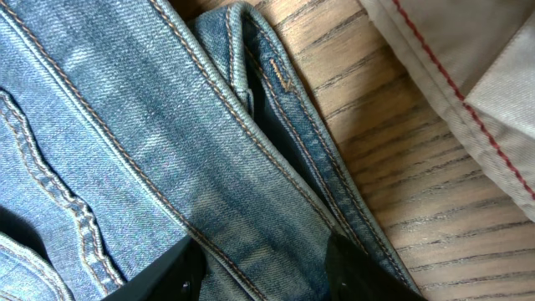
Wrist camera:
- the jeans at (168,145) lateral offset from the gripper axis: left by 0.03 metres
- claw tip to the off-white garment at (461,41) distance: 0.08 metres
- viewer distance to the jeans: 0.09 metres
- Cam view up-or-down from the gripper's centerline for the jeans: up
